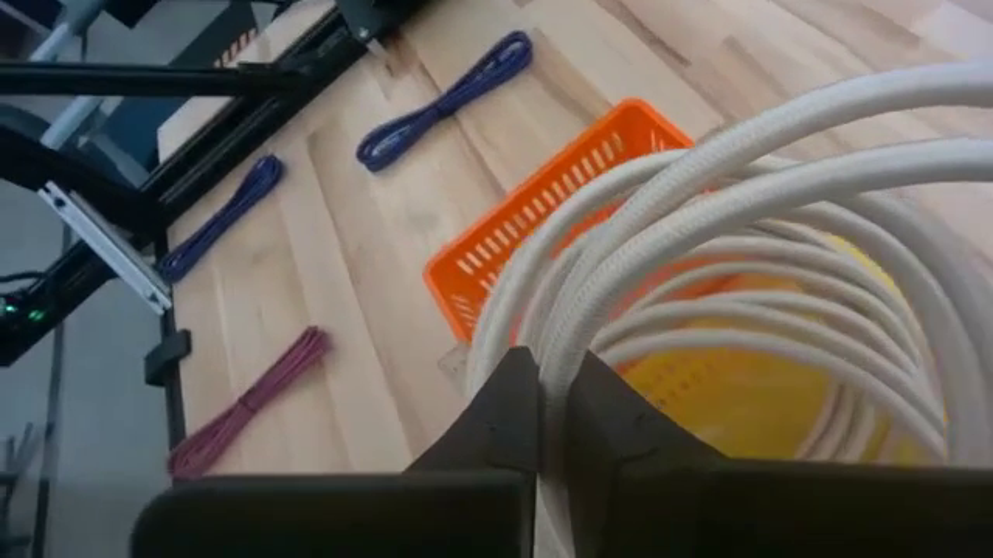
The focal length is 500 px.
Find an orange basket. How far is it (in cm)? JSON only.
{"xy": [632, 132], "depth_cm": 27.6}
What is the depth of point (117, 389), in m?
1.886
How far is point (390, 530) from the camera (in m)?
0.035
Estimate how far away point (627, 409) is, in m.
0.075
